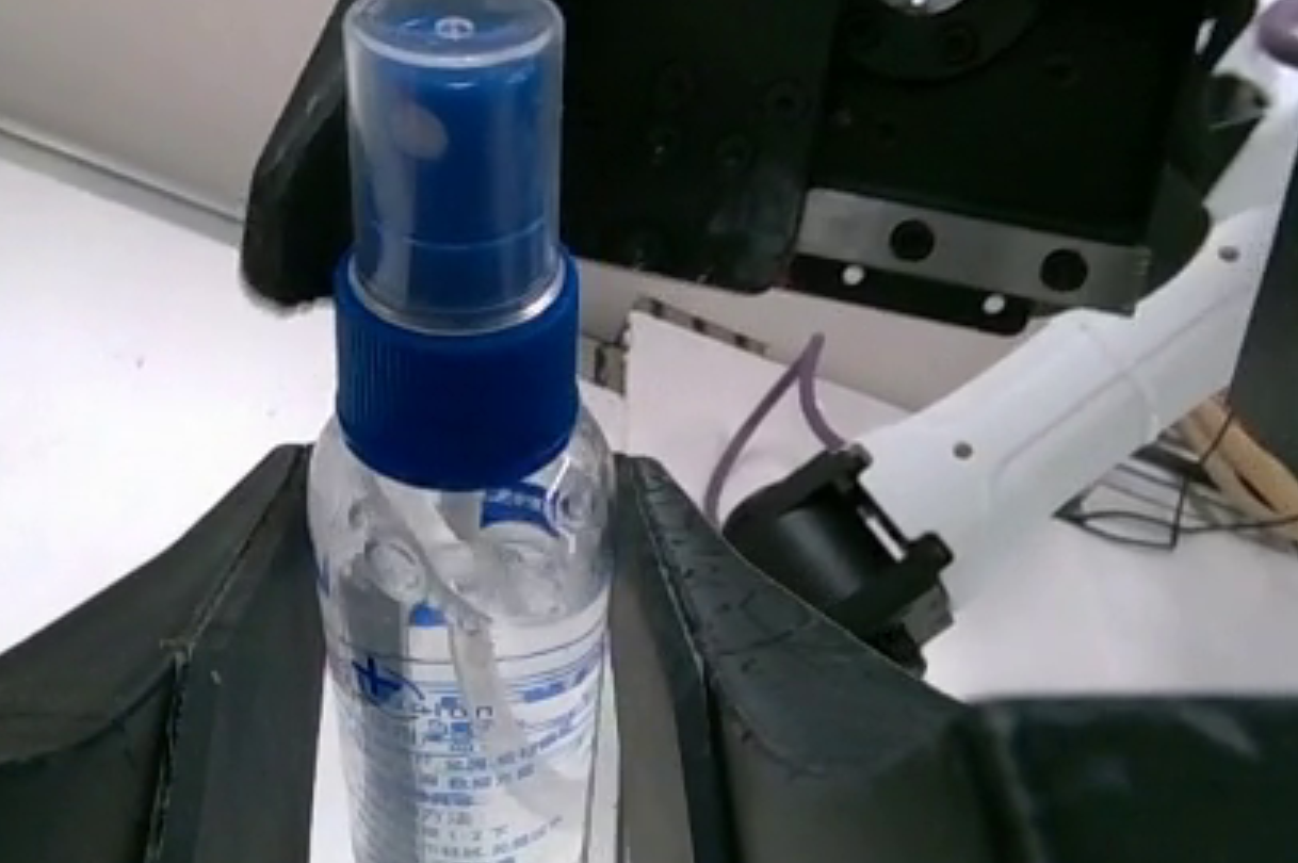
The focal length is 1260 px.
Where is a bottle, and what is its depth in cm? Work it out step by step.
Location: (458, 490)
Edges: (308, 481), (612, 481)
Span in pixels = 612 − 308 = 304 px
Physical span ≈ 3.0 cm
Distance from the camera = focal length × physical span / span in pixels = 1260 × 3.0 / 304 = 12.4 cm
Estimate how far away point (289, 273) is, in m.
0.110
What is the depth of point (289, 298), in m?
0.111
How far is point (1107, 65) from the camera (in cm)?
16.9
